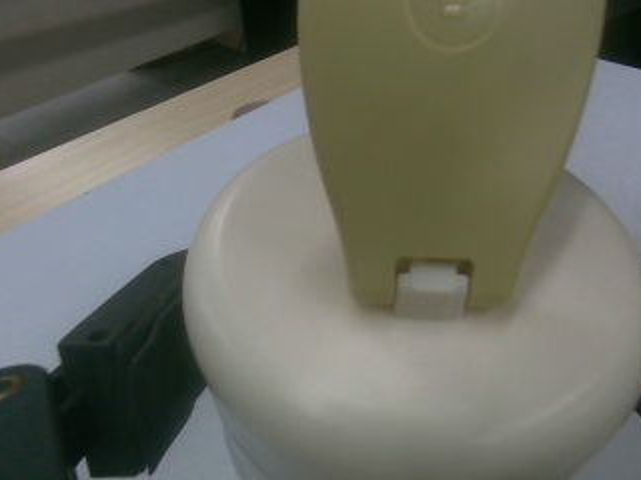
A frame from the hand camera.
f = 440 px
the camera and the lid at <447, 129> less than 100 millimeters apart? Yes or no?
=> Yes.
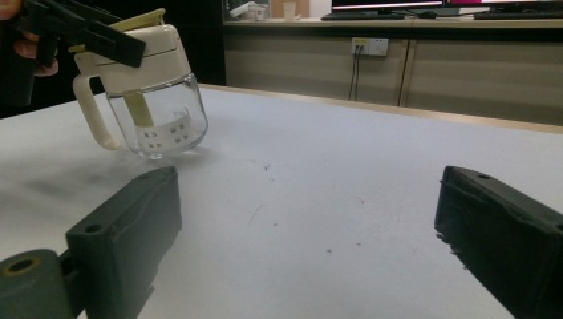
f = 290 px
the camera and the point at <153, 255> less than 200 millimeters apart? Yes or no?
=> Yes.
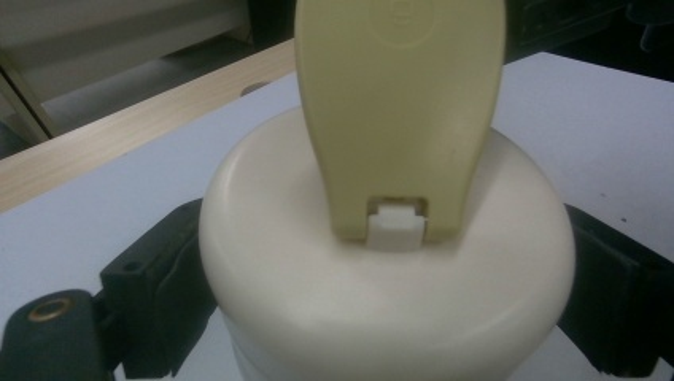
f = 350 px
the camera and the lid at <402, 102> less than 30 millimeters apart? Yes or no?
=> No.
